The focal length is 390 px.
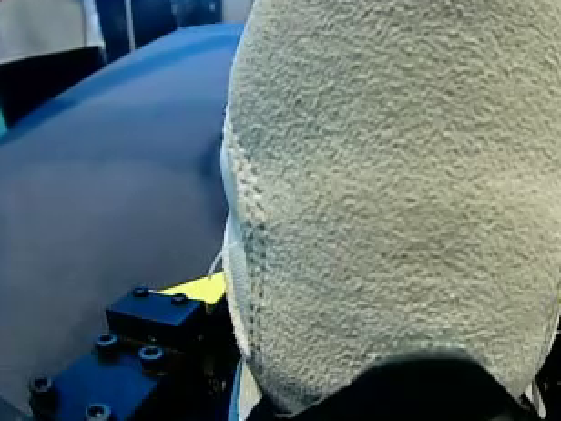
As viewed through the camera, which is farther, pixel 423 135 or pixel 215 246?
pixel 215 246

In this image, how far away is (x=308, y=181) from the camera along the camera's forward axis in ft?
0.214

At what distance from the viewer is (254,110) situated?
69 mm

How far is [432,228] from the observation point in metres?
0.058

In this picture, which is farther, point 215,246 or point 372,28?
point 215,246

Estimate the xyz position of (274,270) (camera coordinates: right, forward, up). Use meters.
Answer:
(-0.001, 0.071, -0.011)

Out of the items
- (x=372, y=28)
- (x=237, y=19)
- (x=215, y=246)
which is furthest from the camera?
(x=237, y=19)

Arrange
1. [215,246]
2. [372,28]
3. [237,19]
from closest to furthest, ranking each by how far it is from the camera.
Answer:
[372,28]
[215,246]
[237,19]

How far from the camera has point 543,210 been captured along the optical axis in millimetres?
56

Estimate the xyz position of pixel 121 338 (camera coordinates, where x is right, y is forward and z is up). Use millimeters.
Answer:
(-39, 83, -31)

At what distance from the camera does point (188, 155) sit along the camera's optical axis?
0.267 m

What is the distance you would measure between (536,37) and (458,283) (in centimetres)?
4.5

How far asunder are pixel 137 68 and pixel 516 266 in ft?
1.939

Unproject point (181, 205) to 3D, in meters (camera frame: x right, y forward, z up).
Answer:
(-0.057, 0.216, 0.001)

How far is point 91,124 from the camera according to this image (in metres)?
0.347

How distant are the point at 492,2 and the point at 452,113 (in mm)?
21

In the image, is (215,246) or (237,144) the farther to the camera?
(215,246)

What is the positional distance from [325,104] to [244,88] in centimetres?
1.7

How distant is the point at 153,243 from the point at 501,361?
166mm

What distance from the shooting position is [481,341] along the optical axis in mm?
59

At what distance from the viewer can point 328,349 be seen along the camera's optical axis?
6.7 cm

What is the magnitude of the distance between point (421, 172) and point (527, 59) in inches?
1.08

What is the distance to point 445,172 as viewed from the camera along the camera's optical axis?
5.7 cm
